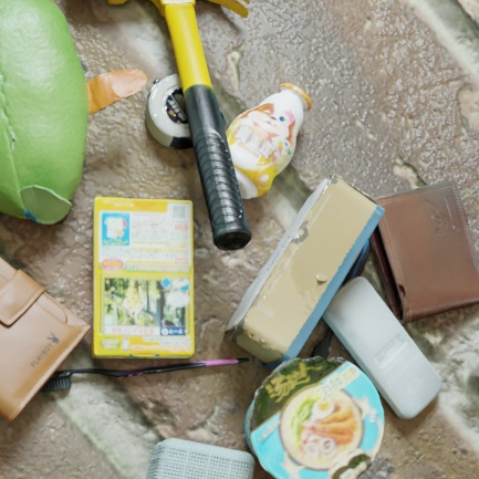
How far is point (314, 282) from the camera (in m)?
0.868
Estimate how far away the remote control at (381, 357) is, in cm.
93.3
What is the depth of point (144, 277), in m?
0.875
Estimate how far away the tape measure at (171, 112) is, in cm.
92.4
